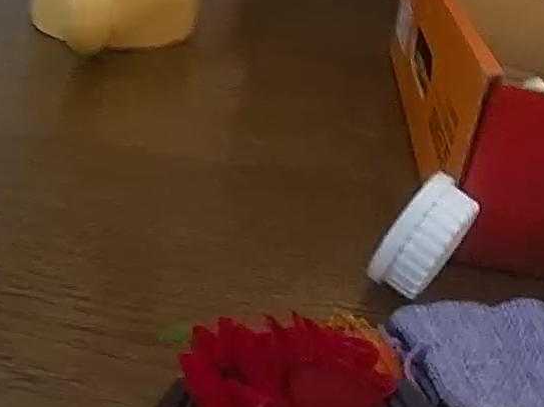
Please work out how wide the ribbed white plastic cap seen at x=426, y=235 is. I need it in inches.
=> 0.8 inches
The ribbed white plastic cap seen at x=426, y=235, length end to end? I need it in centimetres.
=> 3.7 centimetres
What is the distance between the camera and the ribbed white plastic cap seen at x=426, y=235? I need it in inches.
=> 8.7 inches
